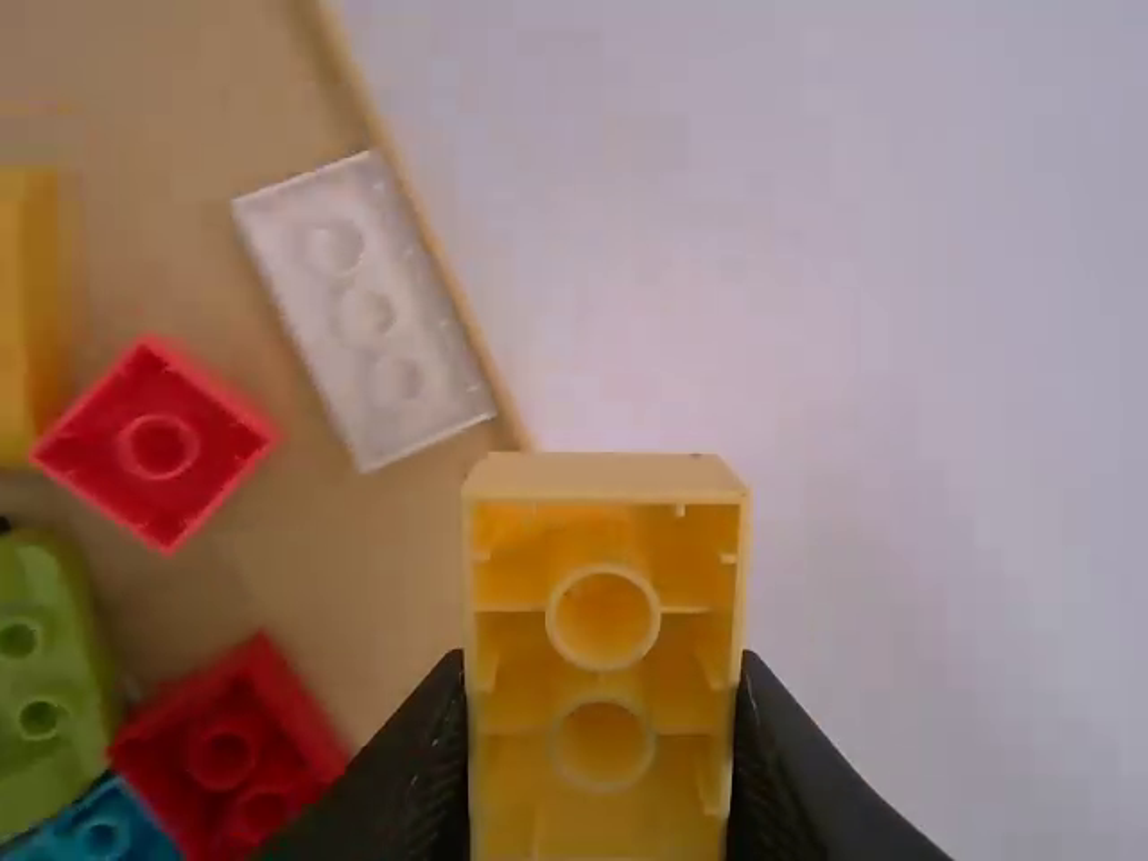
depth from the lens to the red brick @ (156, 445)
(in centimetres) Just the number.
13.9
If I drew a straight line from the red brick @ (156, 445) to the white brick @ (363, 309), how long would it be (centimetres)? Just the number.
5.0
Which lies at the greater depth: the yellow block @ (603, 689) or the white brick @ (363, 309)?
white brick
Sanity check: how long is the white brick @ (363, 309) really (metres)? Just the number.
0.064
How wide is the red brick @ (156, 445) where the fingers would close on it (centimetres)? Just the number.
3.2
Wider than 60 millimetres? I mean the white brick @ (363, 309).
nope
